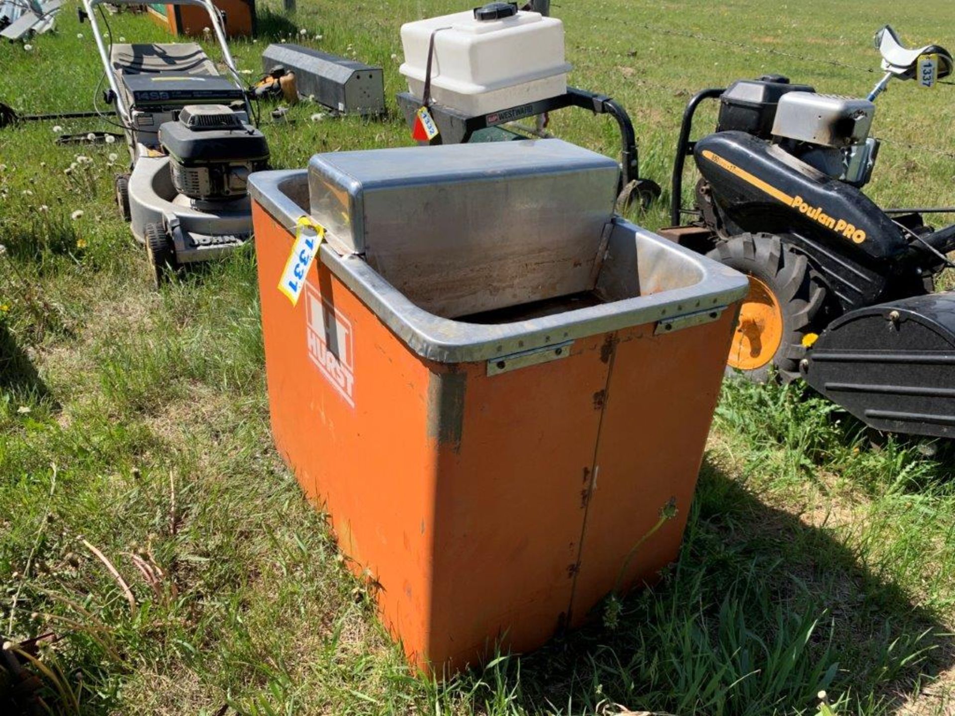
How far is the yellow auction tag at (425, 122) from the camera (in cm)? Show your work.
Edge pixels: (425, 106), (425, 142)
Real size ≈ 16.3 cm
Size in pixels = 142 − 106 = 36 px
Focal length ≈ 790 px
Distance from the camera = focal length × real size ÷ size in pixels = 790 × 16.3 ÷ 36 = 357.7 cm
